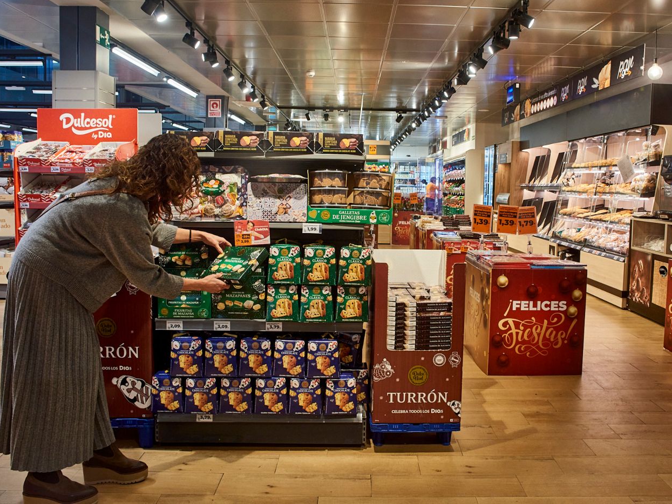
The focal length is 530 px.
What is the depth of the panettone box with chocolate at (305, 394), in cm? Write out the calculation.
Endpoints: (305, 378), (305, 415)
Real size: about 20.2 cm
Size in pixels = 415 - 378 = 37 px
Depth = focal length * real size / size in pixels = 530 * 20.2 / 37 = 289.4 cm
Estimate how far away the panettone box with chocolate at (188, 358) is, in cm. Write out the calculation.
Endpoints: (183, 334), (183, 376)
Real size: about 23.6 cm
Size in pixels = 376 - 334 = 42 px
Depth = focal length * real size / size in pixels = 530 * 23.6 / 42 = 297.8 cm
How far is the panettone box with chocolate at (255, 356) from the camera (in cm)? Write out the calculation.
Endpoints: (255, 336), (255, 377)
Real size: about 22.8 cm
Size in pixels = 377 - 336 = 41 px
Depth = focal length * real size / size in pixels = 530 * 22.8 / 41 = 294.7 cm
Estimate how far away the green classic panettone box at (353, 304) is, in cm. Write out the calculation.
Endpoints: (351, 286), (351, 322)
Real size: about 20.0 cm
Size in pixels = 322 - 286 = 36 px
Depth = focal length * real size / size in pixels = 530 * 20.0 / 36 = 294.4 cm
